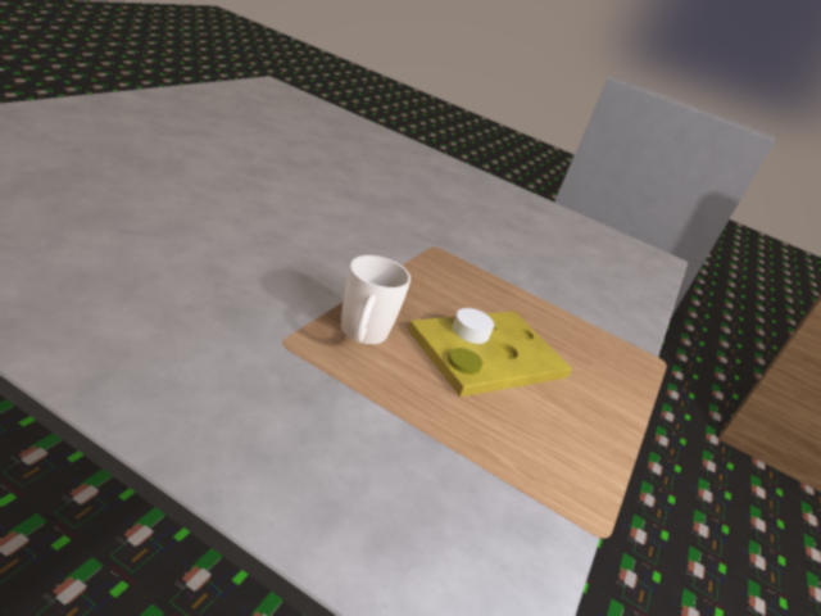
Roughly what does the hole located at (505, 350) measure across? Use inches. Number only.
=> 1.4
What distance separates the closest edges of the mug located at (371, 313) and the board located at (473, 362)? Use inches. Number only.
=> 1.1
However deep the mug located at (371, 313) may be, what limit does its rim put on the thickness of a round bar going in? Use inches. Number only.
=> 2.7
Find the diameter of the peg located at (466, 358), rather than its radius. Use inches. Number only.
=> 1.6
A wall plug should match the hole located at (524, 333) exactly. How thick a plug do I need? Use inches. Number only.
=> 1.0
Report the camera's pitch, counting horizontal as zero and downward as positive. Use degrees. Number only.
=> 31
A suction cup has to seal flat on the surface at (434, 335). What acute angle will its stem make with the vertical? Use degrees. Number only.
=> 1
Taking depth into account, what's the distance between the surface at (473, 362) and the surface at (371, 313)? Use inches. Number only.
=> 5.4
